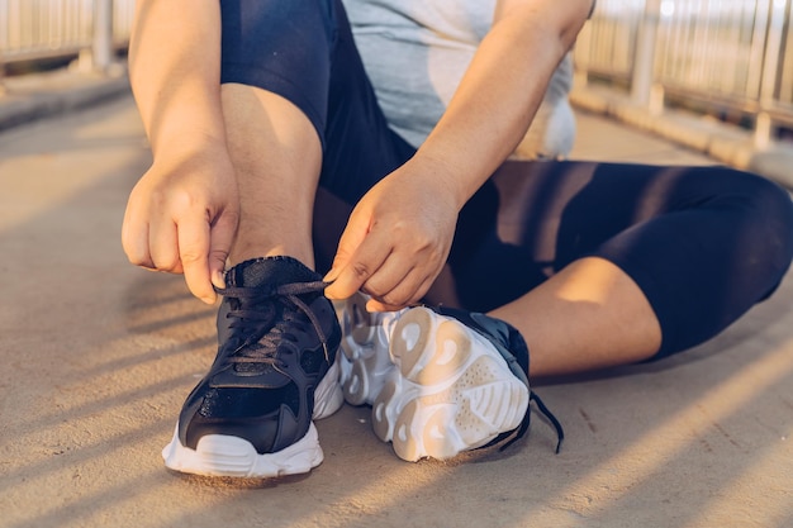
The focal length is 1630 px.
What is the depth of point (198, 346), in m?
1.457
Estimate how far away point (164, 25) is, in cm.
129.7
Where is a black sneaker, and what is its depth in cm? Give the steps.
Pixel: (438, 379)
Edge pixels: (342, 346), (560, 424)
Size in the image = √((560 − 342)² + (424 − 346)²) = 232 px
Actual size ≈ 17.0 cm
Distance from the camera = focal length × actual size ÷ size in the image = 1630 × 17.0 ÷ 232 = 119.4 cm
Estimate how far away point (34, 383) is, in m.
1.320
